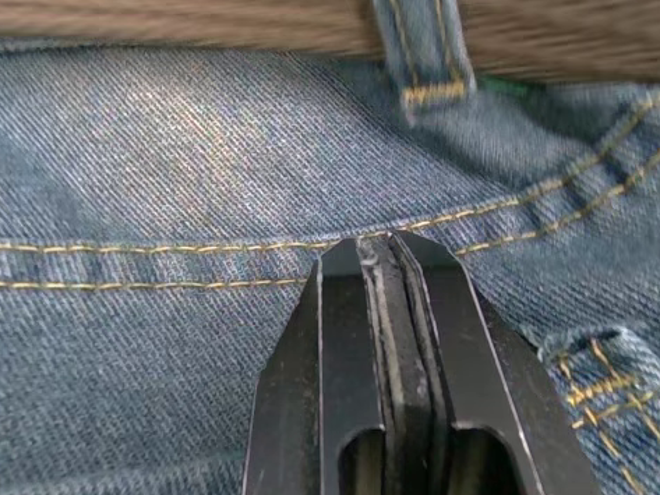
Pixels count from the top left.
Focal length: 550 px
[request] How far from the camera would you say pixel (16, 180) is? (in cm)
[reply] ~10.0cm
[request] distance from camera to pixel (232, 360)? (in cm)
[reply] ~9.3cm
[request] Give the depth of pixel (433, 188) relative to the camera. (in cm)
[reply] ~10.7cm
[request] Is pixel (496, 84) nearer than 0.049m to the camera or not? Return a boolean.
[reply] false
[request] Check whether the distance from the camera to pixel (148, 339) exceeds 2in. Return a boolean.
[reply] true
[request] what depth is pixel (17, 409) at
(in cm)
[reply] ~8.4cm
